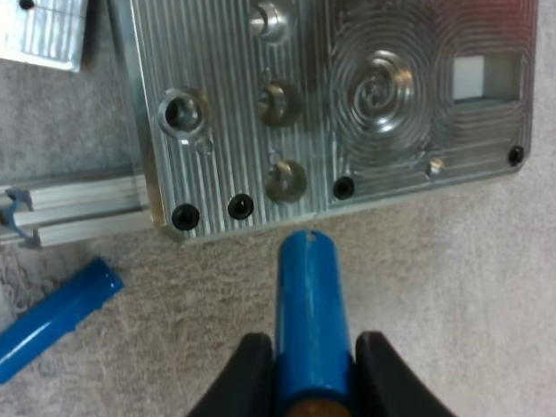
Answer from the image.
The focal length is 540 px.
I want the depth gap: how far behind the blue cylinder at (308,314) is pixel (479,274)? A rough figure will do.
24cm
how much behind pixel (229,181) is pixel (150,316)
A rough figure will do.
6cm
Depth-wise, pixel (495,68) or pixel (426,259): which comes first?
pixel (495,68)
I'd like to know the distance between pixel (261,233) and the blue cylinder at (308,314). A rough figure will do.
17cm
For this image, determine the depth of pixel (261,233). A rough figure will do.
28cm
